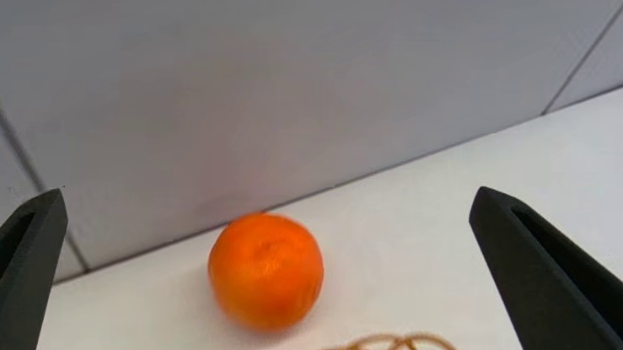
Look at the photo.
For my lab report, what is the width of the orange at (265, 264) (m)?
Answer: About 0.074m.
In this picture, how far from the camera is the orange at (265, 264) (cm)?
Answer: About 33.5cm.
